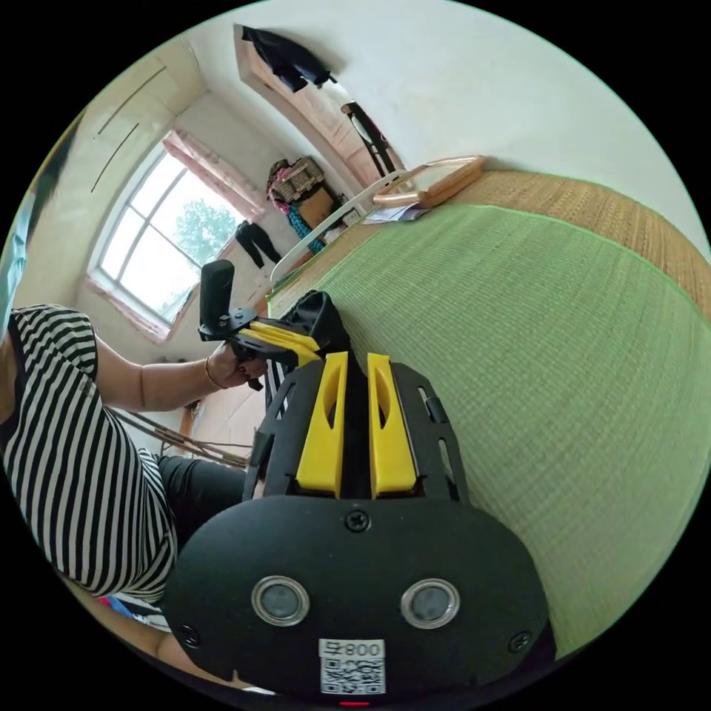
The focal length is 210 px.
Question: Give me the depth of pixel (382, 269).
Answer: 48.2 centimeters.

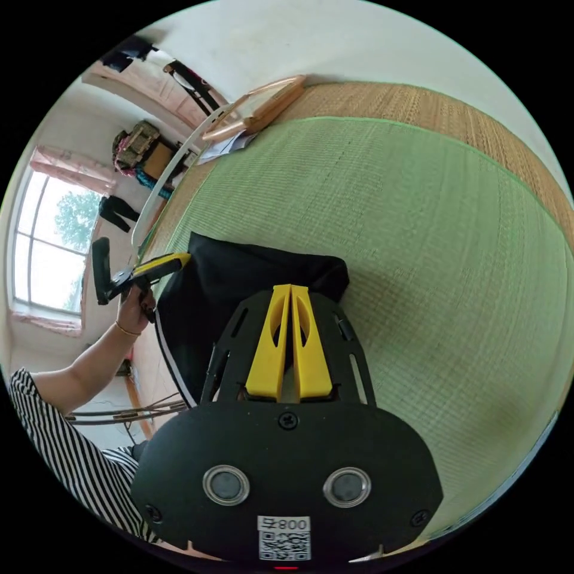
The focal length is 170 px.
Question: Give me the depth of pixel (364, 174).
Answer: 21.1 centimeters.

